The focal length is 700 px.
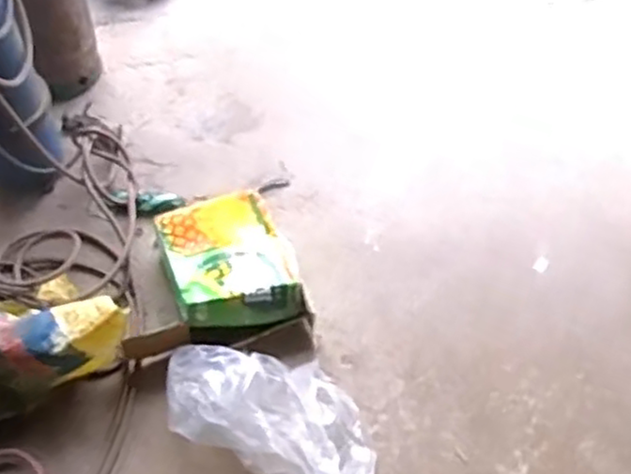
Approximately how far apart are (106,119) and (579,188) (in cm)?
129.3

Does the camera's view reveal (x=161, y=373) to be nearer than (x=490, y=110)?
Yes

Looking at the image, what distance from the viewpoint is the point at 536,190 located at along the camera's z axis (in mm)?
1831

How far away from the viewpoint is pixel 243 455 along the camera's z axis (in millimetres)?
1399

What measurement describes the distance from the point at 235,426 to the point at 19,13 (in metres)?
1.023

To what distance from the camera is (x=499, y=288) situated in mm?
1688

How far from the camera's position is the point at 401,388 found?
1560mm

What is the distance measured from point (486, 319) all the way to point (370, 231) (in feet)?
1.175

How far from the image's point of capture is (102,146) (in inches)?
71.29

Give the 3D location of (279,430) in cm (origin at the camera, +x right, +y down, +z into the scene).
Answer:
(-7.3, 38.9, 140.6)

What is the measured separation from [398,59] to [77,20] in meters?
0.992

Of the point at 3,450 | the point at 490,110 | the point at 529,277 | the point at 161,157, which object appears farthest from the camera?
the point at 490,110

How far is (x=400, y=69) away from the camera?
2231 millimetres

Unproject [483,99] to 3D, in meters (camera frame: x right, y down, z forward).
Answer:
(0.517, -0.426, 2.183)

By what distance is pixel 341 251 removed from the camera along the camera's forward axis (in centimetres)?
178.0

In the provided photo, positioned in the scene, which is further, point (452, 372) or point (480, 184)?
point (480, 184)

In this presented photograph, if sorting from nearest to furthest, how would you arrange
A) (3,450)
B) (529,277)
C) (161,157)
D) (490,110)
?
(3,450)
(529,277)
(161,157)
(490,110)

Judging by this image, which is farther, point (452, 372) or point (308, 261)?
point (308, 261)

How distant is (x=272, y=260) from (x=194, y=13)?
41.67 inches

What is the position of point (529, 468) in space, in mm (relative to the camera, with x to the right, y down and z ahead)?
(442, 480, 1455)

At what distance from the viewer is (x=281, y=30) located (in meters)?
2.295

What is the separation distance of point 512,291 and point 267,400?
649 millimetres

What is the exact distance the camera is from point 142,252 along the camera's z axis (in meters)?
1.705
